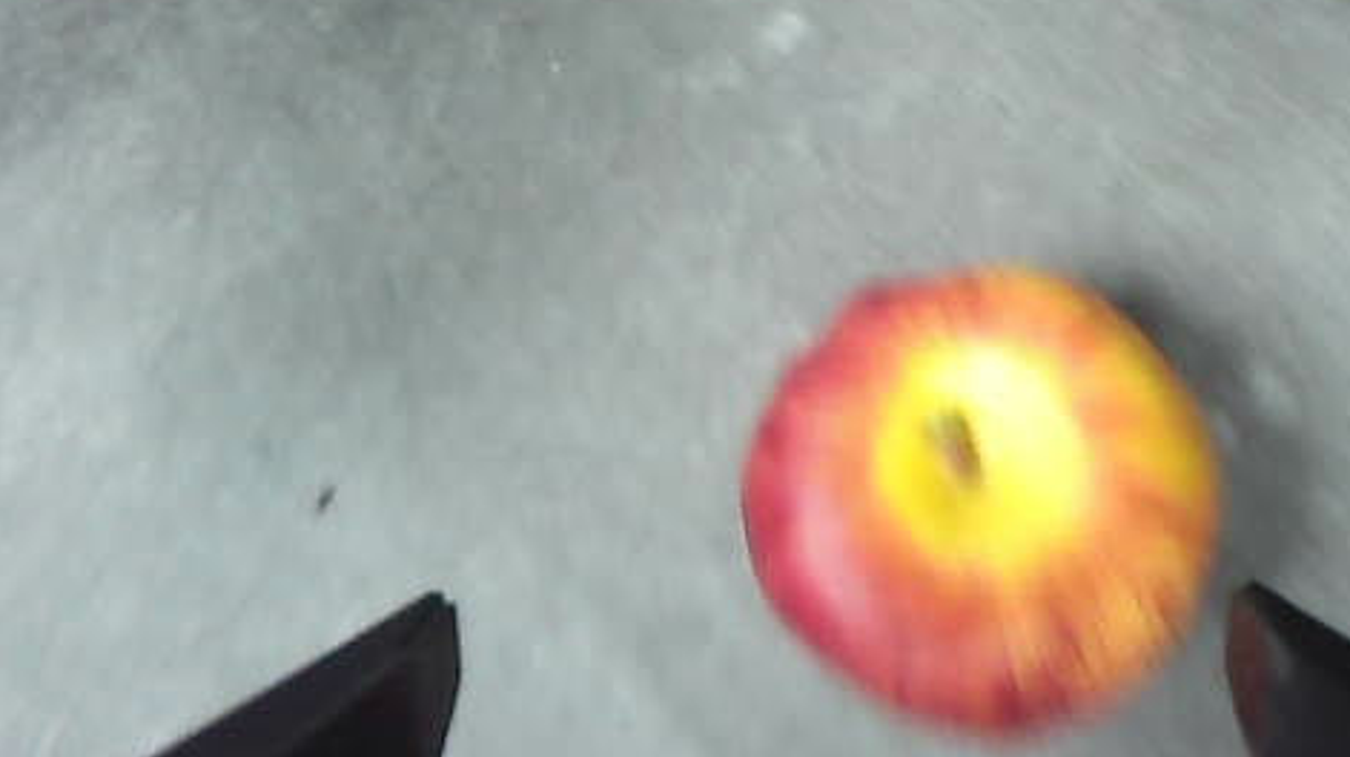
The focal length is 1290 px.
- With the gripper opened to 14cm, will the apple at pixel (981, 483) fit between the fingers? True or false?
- True.
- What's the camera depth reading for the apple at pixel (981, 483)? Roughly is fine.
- ~18cm.
